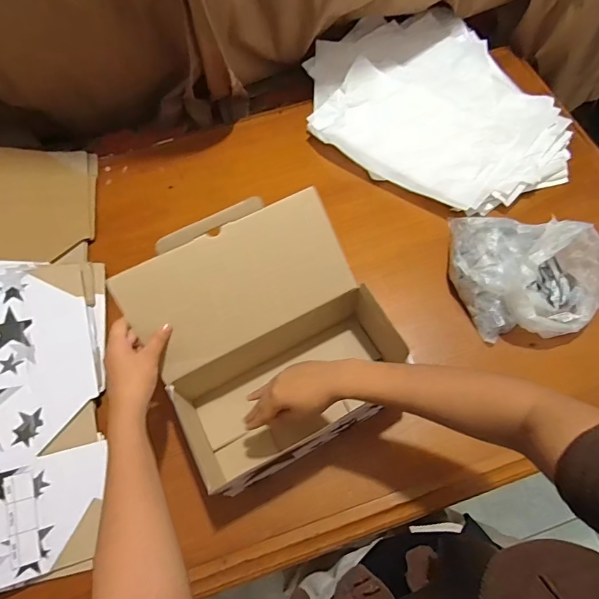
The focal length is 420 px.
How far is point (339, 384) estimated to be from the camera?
44.1 centimetres

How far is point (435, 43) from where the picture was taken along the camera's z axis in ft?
2.864

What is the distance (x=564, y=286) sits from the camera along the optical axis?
2.040ft

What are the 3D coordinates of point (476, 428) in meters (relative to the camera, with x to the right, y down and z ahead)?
(0.164, 0.120, 0.372)

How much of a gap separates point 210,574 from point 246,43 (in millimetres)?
858

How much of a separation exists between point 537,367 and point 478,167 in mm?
358

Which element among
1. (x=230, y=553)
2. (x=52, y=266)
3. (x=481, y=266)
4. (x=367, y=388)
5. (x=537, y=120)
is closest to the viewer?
(x=367, y=388)

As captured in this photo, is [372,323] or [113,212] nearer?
[372,323]

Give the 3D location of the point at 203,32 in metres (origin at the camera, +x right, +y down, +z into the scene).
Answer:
(-0.153, -0.429, 0.711)

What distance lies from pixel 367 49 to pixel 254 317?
0.649 metres

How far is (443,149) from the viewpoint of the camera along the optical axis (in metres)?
0.779

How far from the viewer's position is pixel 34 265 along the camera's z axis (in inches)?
26.30

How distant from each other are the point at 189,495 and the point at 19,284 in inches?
15.68

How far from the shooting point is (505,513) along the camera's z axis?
1.136 m

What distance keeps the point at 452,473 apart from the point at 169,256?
476mm

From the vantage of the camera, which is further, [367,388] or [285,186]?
[285,186]

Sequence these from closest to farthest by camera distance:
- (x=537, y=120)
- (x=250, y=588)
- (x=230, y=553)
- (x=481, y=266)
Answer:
(x=230, y=553)
(x=481, y=266)
(x=537, y=120)
(x=250, y=588)

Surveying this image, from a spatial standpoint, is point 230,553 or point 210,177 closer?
point 230,553

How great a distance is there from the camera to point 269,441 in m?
0.577

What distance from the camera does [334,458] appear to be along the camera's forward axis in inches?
22.35

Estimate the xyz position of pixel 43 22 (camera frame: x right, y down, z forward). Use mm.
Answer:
(-389, -420, 682)

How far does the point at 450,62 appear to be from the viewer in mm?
849

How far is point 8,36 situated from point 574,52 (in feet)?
3.291
